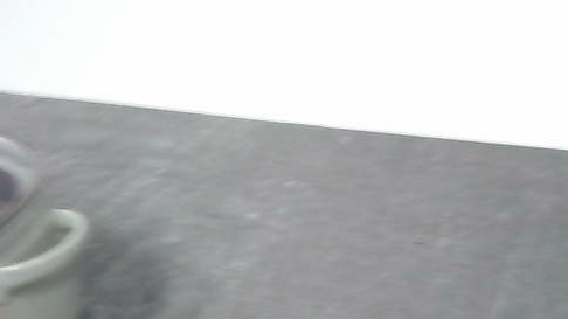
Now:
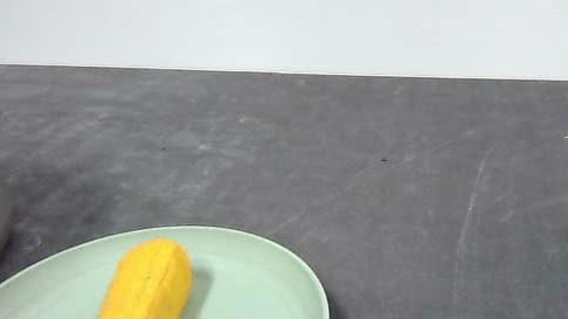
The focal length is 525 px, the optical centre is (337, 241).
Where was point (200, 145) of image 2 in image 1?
[249, 213]
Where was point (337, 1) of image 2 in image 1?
[384, 66]
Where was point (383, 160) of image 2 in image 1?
[419, 243]
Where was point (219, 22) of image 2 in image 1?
[271, 77]
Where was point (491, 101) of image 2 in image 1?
[527, 175]
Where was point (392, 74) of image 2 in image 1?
[432, 134]
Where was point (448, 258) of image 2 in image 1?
out of view
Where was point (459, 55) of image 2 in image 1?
[500, 122]
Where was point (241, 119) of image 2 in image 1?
[287, 183]
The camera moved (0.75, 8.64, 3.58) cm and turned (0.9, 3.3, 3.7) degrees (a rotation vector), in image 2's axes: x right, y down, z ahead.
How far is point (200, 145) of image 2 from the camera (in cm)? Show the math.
Same point in image 1: (249, 213)
Lens distortion: small
Corrected for the turn = (249, 213) rotated by (-0.9, -3.3, -3.7) degrees = (216, 228)
Shift in y = 228 − 145 = 83 px
Pixels from centre = 228 − 241 = -13 px
Depth = (focal length × move down − pixels from centre × move ahead) / shift = (525 × 8.64 − (-13) × 3.58) / 83 = (4536 − (-46.54)) / 83 = 4582.54 / 83 = 55.2 cm
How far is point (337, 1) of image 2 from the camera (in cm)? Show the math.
Same point in image 1: (384, 66)
Lens distortion: small
Corrected for the turn = (384, 66) rotated by (-0.9, -3.3, -3.7) degrees = (342, 74)
Shift in y = 74 − 1 = 73 px
Pixels from centre = 74 − 241 = -167 px
Depth = (focal length × move down − pixels from centre × move ahead) / shift = (525 × 8.64 − (-167) × 3.58) / 73 = (4536 − (-597.86)) / 73 = 5133.86 / 73 = 70.3 cm
